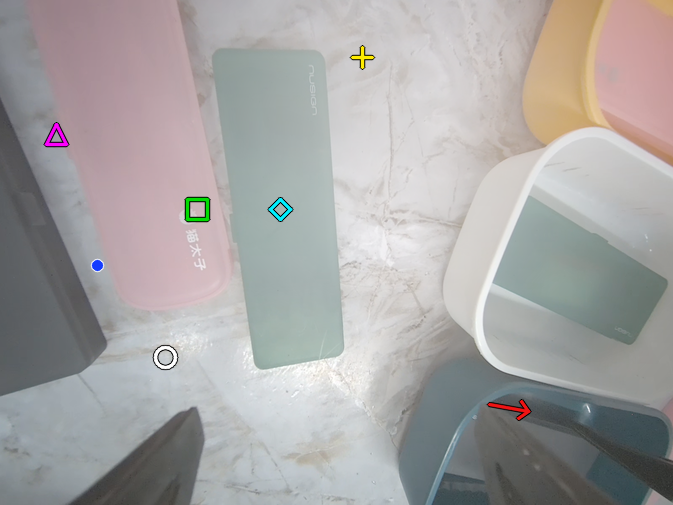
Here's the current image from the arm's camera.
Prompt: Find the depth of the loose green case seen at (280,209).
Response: 18.9 cm

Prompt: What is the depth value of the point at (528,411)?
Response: 28.7 cm

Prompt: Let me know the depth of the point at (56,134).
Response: 17.9 cm

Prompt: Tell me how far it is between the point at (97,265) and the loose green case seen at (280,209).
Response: 13.1 cm

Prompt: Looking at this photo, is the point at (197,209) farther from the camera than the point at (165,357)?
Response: No

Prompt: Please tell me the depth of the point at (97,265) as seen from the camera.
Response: 19.5 cm

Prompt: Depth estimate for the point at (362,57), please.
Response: 20.8 cm

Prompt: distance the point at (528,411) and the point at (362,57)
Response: 34.7 cm

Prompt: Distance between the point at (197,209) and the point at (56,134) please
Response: 9.4 cm

